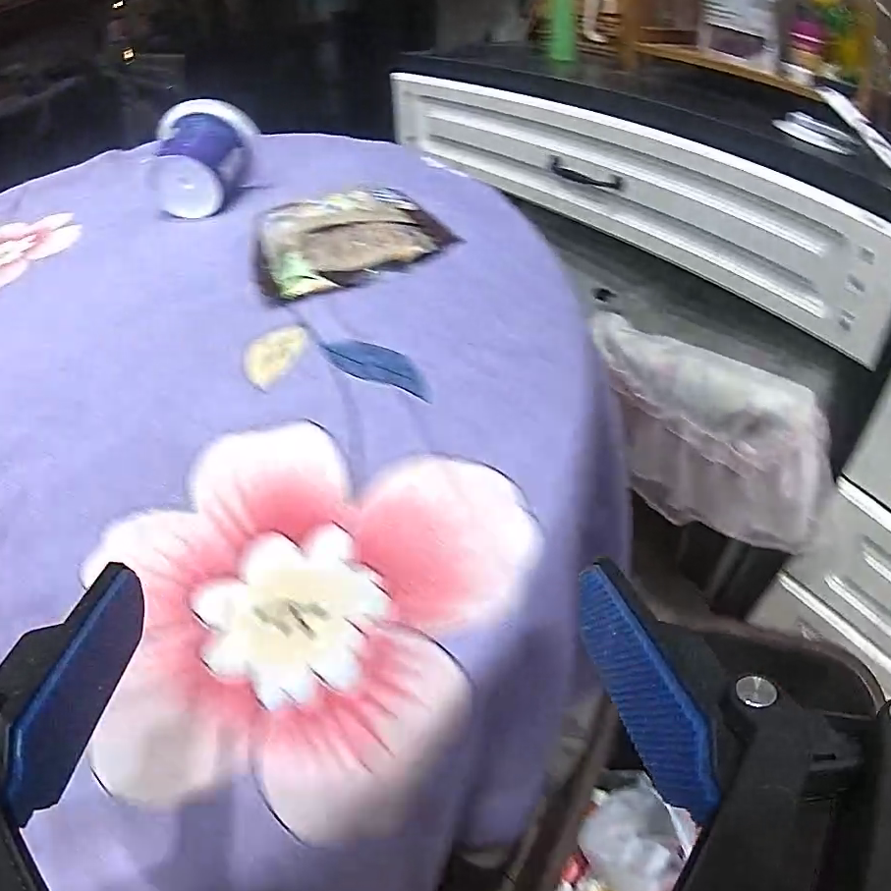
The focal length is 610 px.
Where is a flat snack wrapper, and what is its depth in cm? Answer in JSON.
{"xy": [349, 241], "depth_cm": 34.9}
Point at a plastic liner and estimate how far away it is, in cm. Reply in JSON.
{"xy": [712, 427], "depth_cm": 60.6}
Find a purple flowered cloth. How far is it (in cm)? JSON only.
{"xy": [15, 457], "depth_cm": 25.4}
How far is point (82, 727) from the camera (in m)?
0.077
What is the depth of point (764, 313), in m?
0.650
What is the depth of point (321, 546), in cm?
20.4
